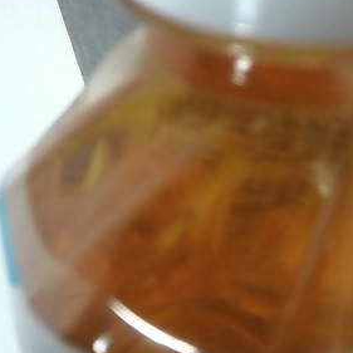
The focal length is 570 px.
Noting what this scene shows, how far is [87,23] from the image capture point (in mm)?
565

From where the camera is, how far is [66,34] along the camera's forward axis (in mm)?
596

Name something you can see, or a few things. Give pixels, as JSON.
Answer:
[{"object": "bottle", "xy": [278, 268]}]

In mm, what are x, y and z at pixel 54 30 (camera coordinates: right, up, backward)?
(-119, 143, -586)

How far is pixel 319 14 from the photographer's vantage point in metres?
0.31

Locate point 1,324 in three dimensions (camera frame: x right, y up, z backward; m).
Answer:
(-0.209, -0.179, -0.699)

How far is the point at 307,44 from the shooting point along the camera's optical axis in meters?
0.32

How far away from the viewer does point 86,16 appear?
22.07 inches

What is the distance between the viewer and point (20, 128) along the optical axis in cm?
60.8

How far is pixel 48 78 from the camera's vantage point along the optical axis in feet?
1.98

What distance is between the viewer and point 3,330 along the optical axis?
0.70 meters
